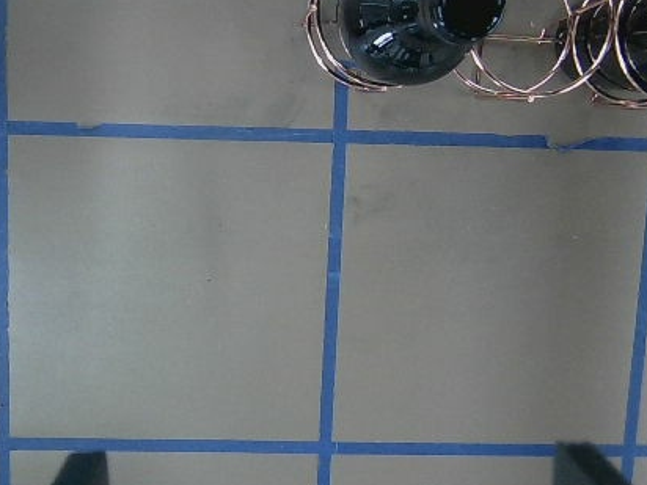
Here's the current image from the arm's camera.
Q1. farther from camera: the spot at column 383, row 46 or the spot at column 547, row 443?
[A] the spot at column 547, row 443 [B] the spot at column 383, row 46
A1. [A]

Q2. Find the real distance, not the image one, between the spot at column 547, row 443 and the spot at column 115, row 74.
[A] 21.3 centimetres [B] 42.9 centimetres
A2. [B]

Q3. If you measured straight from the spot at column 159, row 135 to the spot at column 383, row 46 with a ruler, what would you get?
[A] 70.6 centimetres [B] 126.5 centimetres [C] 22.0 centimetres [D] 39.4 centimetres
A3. [C]

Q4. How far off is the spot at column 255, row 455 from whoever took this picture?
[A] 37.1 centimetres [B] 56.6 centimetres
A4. [B]

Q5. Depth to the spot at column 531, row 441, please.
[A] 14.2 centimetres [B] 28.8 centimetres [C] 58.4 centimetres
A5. [C]

